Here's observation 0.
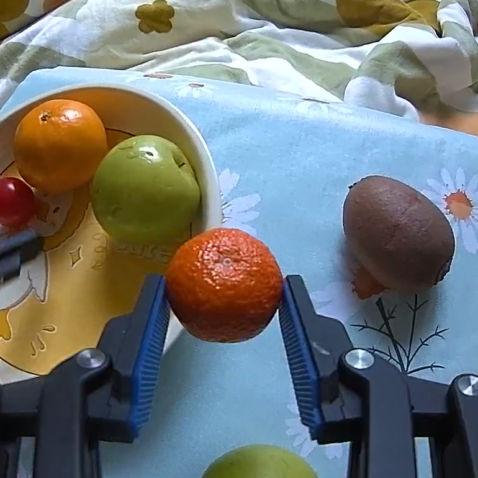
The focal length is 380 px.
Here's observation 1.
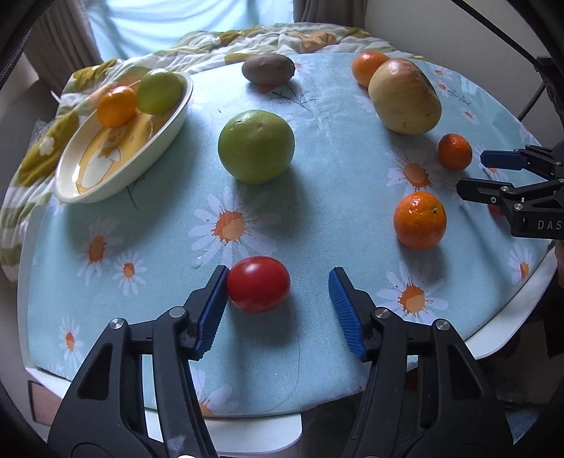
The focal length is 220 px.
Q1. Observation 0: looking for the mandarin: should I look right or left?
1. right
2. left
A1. 2. left

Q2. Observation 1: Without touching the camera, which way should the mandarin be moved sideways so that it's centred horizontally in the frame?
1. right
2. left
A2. 2. left

